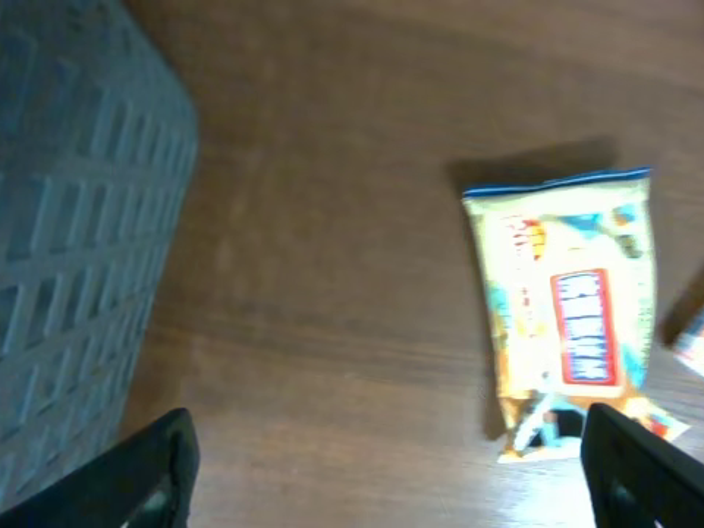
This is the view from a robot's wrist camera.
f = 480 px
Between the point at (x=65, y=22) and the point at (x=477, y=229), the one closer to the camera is the point at (x=65, y=22).
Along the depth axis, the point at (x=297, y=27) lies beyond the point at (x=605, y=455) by 27.8 cm.
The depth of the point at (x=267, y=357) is 38.3 cm.
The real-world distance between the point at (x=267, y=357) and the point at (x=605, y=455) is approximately 32.4 cm.
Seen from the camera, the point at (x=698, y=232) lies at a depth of 36.4 cm.
